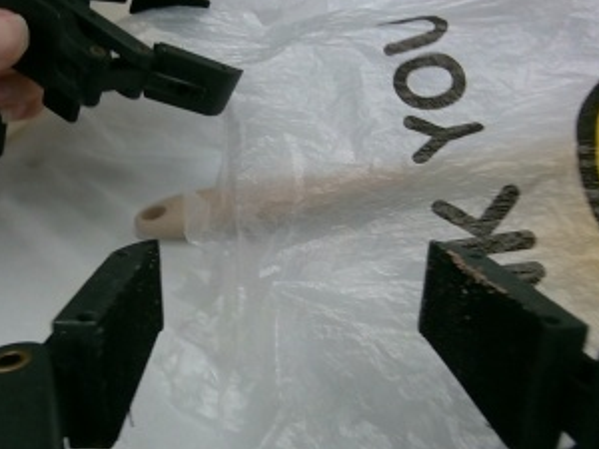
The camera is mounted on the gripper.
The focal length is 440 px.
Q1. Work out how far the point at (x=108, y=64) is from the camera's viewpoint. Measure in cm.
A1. 15.4 centimetres

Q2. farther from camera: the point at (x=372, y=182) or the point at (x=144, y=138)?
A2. the point at (x=144, y=138)

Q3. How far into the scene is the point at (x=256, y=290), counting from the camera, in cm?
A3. 17.7 centimetres

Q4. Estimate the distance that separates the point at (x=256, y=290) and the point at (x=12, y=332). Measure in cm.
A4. 11.0 centimetres

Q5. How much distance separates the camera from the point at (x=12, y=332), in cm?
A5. 17.7 centimetres

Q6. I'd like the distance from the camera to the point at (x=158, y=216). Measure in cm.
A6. 20.3 centimetres

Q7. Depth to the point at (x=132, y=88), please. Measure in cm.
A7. 16.8 centimetres

